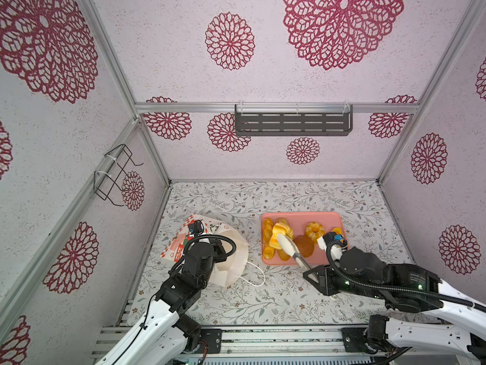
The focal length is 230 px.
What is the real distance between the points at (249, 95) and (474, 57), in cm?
76.2
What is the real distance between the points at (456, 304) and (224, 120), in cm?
97.4
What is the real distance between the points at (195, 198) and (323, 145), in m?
0.705
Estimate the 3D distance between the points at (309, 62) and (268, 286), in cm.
85.4
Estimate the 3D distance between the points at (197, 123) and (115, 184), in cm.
42.9
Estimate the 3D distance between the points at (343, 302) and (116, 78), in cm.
118.3
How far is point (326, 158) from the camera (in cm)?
118.6
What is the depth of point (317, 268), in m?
0.568
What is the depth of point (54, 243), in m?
0.572
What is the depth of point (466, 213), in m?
0.767
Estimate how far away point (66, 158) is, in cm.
63.8
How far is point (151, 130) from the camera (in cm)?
104.6
